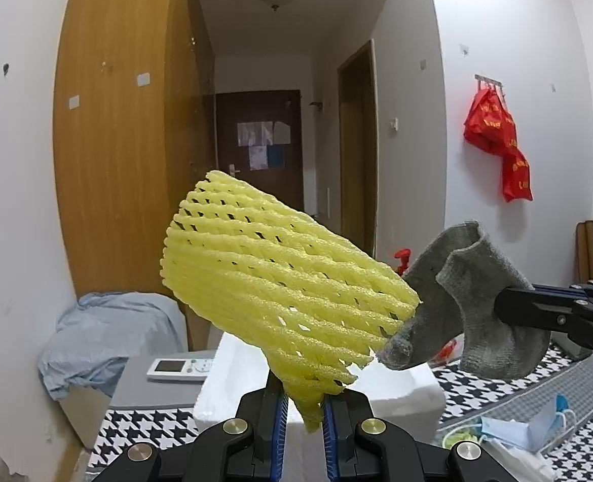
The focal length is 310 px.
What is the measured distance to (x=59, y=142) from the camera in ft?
3.643

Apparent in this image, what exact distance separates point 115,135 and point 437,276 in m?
1.434

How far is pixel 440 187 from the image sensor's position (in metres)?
1.417

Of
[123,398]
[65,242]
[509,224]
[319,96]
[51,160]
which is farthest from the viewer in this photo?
[319,96]

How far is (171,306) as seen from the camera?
1303 millimetres

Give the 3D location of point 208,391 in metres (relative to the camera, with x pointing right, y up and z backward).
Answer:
(-0.066, -0.109, -0.205)

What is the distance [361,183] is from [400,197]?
41.65 inches

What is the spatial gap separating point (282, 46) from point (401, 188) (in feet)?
8.791

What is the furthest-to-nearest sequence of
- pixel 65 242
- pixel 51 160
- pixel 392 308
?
pixel 65 242 → pixel 51 160 → pixel 392 308

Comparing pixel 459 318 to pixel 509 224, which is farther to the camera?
pixel 509 224

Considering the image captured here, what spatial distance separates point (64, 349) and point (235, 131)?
10.637 ft

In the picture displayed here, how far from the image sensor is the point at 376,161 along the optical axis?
2119 millimetres

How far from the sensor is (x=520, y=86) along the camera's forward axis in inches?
51.03

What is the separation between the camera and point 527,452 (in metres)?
0.231

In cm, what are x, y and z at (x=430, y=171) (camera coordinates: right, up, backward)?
(68.3, 37.5, -149.0)

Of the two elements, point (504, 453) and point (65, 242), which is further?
point (65, 242)

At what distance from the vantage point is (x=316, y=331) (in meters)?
0.089

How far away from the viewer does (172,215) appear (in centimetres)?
132.4

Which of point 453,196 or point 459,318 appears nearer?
point 459,318

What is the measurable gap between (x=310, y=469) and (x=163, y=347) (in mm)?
1131

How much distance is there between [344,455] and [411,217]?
1.803m

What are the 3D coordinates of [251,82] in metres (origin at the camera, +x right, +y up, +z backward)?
(-0.563, 1.999, -3.527)

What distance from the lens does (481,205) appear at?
4.637 feet
